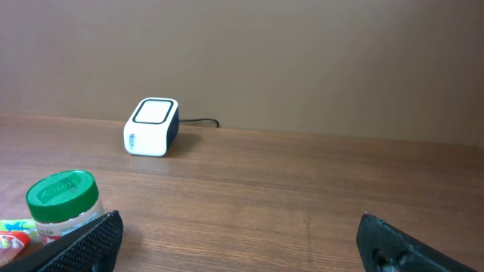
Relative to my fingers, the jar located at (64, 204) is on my left.
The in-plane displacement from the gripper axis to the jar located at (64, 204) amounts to 18.1 centimeters to the left and 9.8 centimeters down.
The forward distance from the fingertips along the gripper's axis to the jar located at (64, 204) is 12.5 centimeters.
